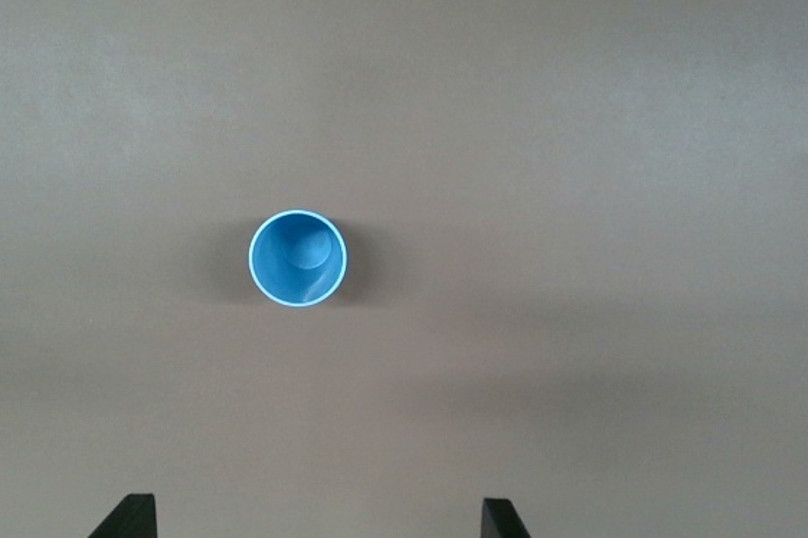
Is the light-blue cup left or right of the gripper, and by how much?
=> left: 4.7 cm
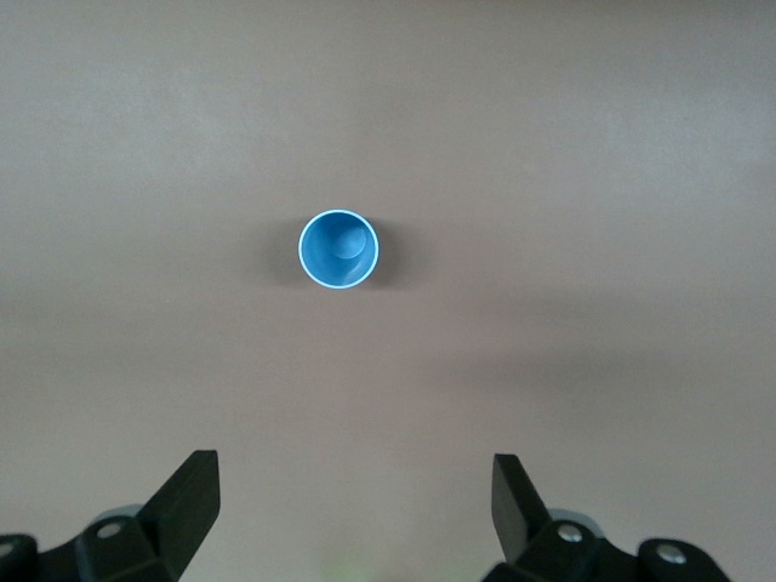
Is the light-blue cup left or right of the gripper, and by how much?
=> left: 4.9 cm
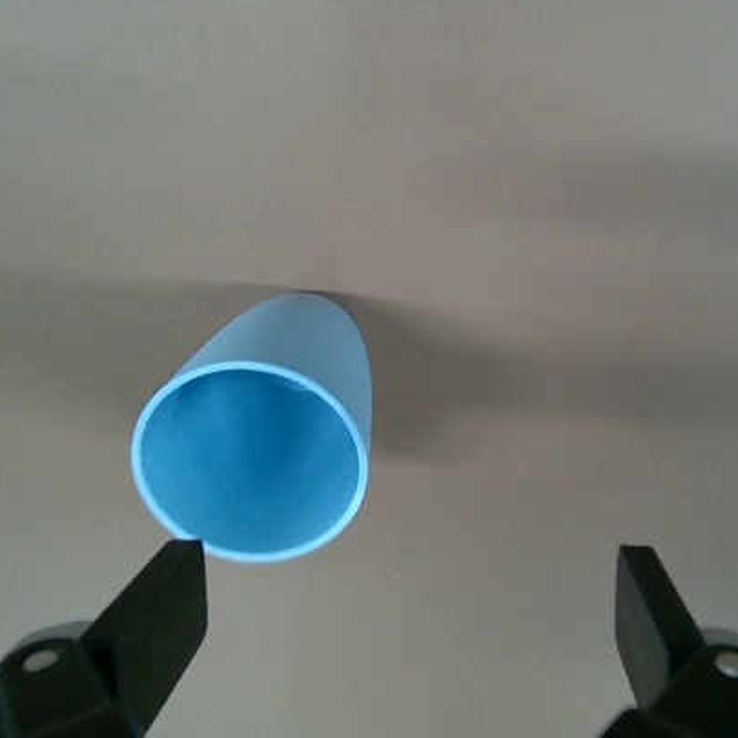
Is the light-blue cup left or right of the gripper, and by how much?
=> left: 7.9 cm
